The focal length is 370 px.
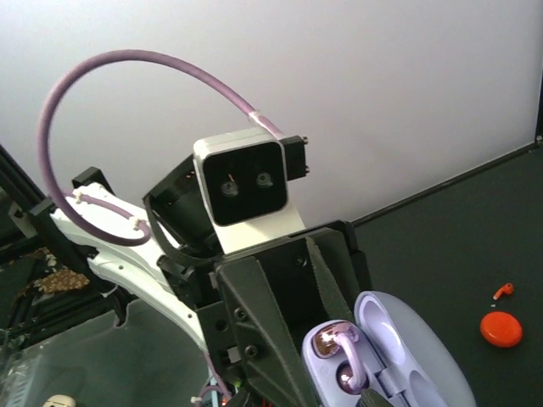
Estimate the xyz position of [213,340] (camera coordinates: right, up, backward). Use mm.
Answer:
(-30, -73, -197)

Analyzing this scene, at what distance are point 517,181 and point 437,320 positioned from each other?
37.1 centimetres

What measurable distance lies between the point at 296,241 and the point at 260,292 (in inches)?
1.39

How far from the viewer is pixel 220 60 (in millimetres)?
599

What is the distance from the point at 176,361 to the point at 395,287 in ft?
1.277

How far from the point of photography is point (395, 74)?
2.226 ft

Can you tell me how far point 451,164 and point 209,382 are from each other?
2.224 feet

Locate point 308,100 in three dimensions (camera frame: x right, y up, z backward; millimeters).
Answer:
(69, 188, -667)

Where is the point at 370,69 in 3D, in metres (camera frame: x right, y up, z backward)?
(0.182, 0.247, -0.662)

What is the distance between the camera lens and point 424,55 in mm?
671

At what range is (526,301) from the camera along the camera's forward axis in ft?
1.660

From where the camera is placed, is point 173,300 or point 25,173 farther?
point 25,173

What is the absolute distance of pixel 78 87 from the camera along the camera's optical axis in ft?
1.891

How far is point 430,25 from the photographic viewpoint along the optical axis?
64.3 centimetres

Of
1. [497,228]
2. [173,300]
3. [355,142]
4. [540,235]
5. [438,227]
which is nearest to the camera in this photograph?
[173,300]

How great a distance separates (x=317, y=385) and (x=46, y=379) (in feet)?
2.455

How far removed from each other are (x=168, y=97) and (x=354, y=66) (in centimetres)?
32.8

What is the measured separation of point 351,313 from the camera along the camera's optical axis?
0.170 meters

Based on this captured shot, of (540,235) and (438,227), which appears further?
(438,227)

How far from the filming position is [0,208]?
4.415 ft

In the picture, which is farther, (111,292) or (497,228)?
(111,292)

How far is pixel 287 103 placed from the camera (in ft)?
2.173

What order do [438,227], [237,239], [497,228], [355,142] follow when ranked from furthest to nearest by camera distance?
[355,142]
[438,227]
[497,228]
[237,239]
